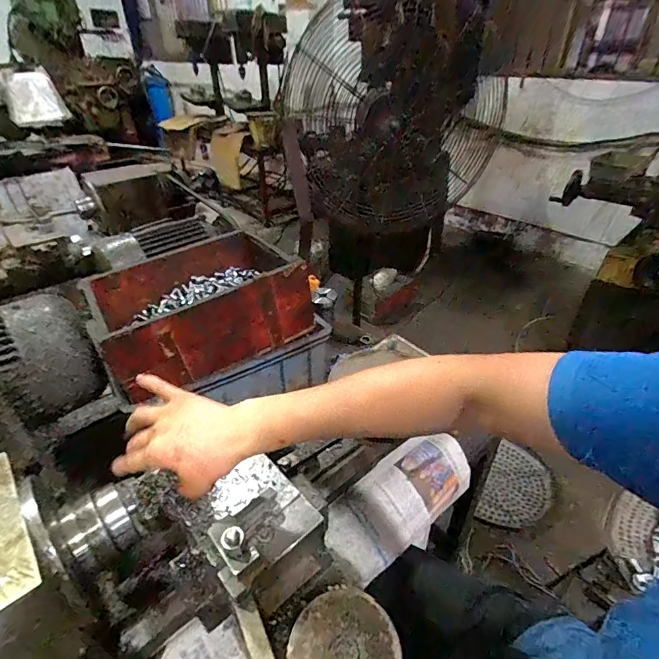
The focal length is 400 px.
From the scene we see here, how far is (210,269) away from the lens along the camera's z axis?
874 millimetres

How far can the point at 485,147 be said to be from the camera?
2.402m

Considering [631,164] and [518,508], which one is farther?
[631,164]

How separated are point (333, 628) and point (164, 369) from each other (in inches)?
17.06

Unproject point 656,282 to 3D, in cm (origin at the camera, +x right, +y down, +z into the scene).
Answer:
(130.3, -18.6, 161.3)

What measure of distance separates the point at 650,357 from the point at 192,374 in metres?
0.606

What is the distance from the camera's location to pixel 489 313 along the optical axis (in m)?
2.342

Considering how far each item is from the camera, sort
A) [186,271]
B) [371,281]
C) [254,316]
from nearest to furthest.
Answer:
[254,316] → [186,271] → [371,281]

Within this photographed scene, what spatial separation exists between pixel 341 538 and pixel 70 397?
0.455m

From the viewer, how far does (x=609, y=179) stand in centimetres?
191.4

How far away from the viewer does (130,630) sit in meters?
0.412

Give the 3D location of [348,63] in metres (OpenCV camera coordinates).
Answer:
(0.051, -0.695, 1.057)

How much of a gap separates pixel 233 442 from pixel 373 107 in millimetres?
1171

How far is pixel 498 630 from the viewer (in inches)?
20.36

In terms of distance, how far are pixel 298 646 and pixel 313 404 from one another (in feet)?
0.721

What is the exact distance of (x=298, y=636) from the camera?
1.219 ft

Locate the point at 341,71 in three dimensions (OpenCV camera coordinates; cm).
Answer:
(3.3, -69.1, 108.3)

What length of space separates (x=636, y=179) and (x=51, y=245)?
2324mm

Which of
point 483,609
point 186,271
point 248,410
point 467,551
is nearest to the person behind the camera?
point 248,410

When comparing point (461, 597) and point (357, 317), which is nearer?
point (461, 597)

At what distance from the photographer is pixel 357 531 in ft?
1.941

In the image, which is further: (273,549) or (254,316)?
(254,316)

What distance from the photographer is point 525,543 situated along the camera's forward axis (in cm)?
130.2
